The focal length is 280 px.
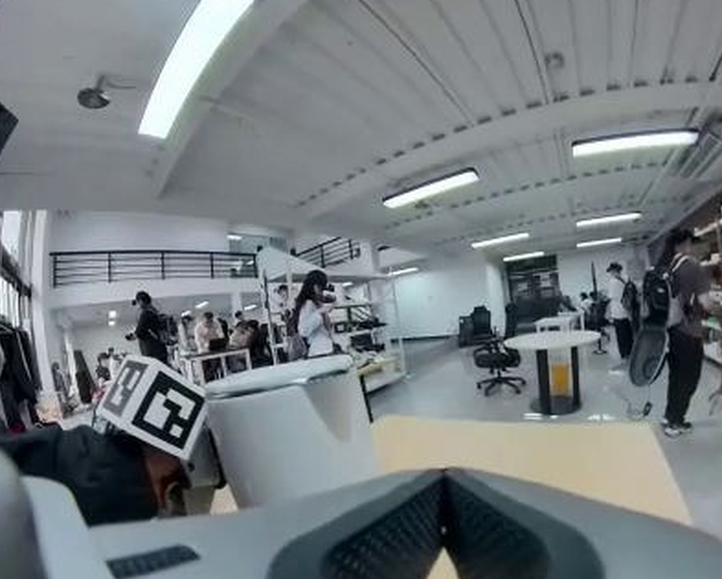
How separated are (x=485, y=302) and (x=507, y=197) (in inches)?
83.03

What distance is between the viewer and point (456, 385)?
147.21 inches

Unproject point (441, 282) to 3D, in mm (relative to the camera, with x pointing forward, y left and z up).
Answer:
(5615, -1651, 175)

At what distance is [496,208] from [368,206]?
7.308ft

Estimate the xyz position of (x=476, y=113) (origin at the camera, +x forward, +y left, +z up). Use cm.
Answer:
(217.1, -92.5, 162.1)

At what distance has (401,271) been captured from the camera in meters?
6.14

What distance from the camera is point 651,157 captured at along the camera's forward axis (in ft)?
7.14

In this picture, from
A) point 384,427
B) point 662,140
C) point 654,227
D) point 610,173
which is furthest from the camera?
point 654,227

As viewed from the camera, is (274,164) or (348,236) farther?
(348,236)

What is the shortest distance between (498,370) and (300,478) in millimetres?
3603

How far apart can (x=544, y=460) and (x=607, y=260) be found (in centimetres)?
562.4

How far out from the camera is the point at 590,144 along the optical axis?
71.06 inches

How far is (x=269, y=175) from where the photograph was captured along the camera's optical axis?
3.17 metres

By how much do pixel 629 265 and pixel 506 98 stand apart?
4.61m

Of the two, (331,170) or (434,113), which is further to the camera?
(331,170)

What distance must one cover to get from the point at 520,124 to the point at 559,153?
1026mm

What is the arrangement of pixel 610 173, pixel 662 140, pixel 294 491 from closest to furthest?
pixel 294 491, pixel 662 140, pixel 610 173

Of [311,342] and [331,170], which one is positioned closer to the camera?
[311,342]

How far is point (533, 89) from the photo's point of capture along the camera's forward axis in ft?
5.76

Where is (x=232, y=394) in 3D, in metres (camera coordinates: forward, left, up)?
(0.202, 0.099, -0.074)

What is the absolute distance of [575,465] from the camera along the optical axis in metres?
0.47

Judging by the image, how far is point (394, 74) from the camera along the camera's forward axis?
1.80 meters

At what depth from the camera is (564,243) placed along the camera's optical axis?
4469 mm
